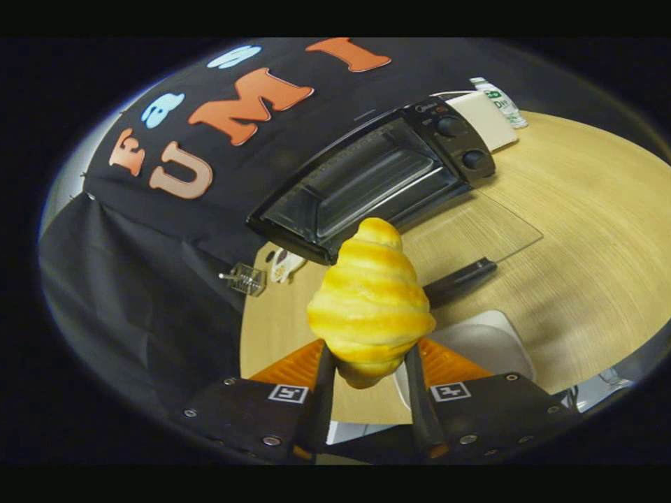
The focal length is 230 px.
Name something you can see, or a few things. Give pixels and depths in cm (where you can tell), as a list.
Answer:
- croissant [370,300]: 11.2 cm
- white plate [493,343]
- toaster oven [372,185]
- wooden table [602,265]

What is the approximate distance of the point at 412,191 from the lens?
0.324 meters

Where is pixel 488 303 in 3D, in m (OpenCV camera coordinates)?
(0.166, 0.065, 0.204)

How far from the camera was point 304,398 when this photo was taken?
0.068 m

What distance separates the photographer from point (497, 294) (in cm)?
20.2

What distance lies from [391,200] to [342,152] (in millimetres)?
126

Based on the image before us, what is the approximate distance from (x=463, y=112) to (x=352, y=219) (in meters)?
0.279

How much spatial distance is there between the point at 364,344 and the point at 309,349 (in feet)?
0.110

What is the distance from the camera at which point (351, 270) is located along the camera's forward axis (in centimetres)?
12.4

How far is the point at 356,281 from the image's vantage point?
4.66 inches

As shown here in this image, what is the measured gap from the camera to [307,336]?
1.332 feet

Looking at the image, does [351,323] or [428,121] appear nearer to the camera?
[351,323]

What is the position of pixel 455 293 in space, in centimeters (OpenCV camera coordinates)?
(13.7, 5.6, 23.4)

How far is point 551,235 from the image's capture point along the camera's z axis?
0.583 ft

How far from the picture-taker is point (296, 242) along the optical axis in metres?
0.386

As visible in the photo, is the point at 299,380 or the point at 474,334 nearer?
the point at 299,380

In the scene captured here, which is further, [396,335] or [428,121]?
[428,121]

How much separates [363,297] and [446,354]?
5.8cm
